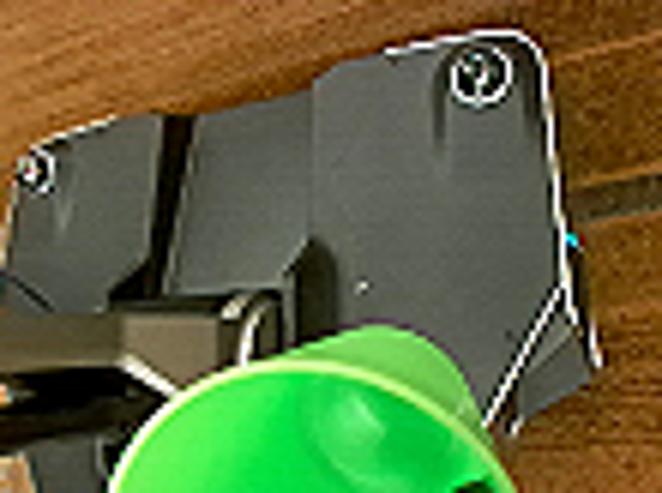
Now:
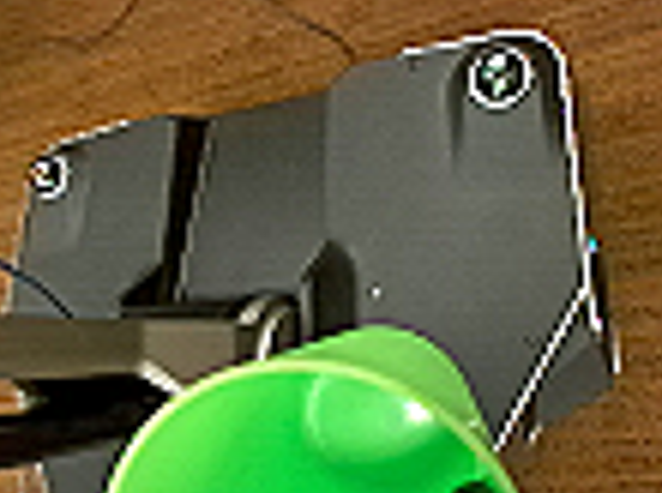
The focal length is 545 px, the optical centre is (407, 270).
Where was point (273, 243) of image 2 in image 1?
[257, 234]
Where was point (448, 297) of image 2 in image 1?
[432, 293]
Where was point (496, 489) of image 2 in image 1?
on the gripper
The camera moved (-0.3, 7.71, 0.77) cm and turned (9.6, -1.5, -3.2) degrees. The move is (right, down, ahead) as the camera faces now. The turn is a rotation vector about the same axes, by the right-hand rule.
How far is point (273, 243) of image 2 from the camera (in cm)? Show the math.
In image 1: (257, 234)
Lens distortion: small
Corrected for the turn = (257, 234) rotated by (-9.6, 1.5, 3.2) degrees = (272, 318)
Parallax in y = 318 - 243 = 75 px
Pixels from centre = 318 - 270 = 48 px
Depth = (focal length * move down - pixels from centre * move ahead) / parallax = (545 * 7.71 - 48 * 0.77) / 75 = (4201.95 - 36.96) / 75 = 4164.99 / 75 = 55.5 cm
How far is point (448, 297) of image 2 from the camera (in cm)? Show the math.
In image 1: (432, 293)
Lens distortion: small
Corrected for the turn = (432, 293) rotated by (-9.6, 1.5, 3.2) degrees = (443, 388)
Parallax in y = 388 - 297 = 91 px
Pixels from centre = 388 - 270 = 118 px
Depth = (focal length * move down - pixels from centre * move ahead) / parallax = (545 * 7.71 - 118 * 0.77) / 91 = (4201.95 - 90.86) / 91 = 4111.09 / 91 = 45.2 cm
